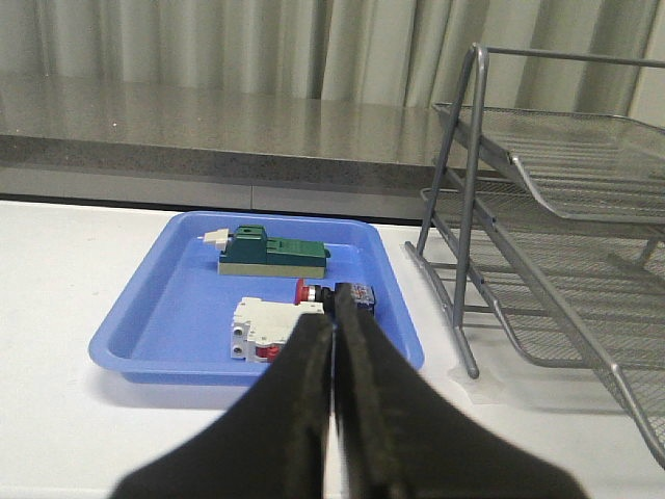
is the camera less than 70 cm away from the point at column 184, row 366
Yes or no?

Yes

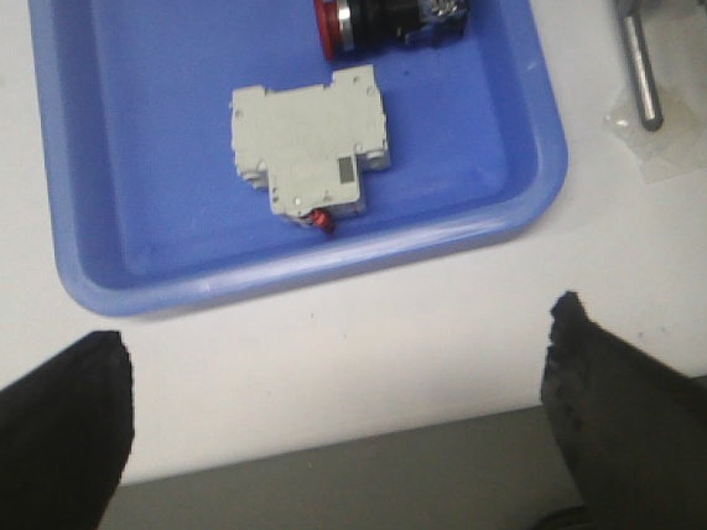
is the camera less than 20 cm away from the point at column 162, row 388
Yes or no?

No

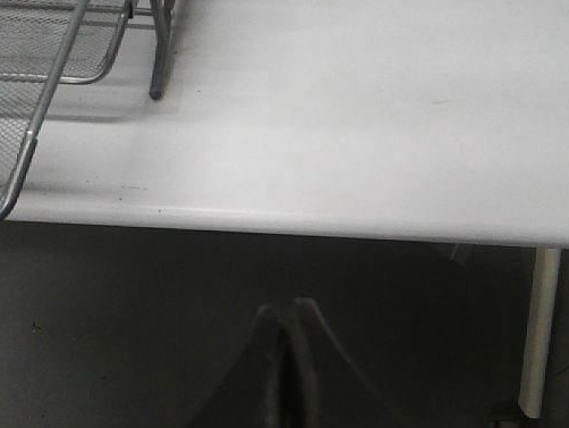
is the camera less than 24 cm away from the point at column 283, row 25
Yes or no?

No

